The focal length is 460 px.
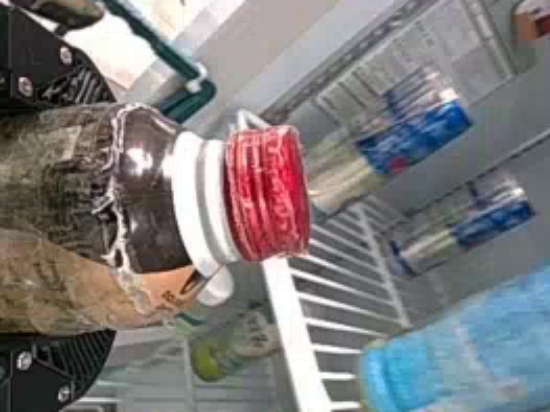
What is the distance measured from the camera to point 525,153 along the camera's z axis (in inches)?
20.60

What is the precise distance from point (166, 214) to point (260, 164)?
0.091ft

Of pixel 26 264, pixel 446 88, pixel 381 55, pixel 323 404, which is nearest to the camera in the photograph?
pixel 26 264

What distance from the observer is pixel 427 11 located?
339 millimetres

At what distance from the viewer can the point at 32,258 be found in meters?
0.12

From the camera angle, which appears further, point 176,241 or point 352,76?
point 352,76

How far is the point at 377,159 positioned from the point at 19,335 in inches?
9.34

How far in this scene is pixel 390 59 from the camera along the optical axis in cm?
36.9

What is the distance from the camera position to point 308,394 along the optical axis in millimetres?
236

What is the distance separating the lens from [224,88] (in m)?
0.36

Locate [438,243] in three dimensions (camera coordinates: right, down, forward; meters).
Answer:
(0.150, 0.035, 0.416)

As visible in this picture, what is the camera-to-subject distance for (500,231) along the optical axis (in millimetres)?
400

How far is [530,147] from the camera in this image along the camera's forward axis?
0.52m

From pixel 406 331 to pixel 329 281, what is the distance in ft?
0.24

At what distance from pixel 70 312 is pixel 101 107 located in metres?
0.06

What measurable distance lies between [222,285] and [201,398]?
0.25m

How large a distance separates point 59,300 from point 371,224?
0.37m

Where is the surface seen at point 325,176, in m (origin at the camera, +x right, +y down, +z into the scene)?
(0.036, -0.021, 0.325)

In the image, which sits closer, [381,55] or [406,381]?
[406,381]

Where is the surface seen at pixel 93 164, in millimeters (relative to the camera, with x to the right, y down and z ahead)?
(-46, -11, 116)

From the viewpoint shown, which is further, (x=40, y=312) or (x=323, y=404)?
(x=323, y=404)

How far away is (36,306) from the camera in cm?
12.3

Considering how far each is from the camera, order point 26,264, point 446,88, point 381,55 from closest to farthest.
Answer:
point 26,264 < point 446,88 < point 381,55
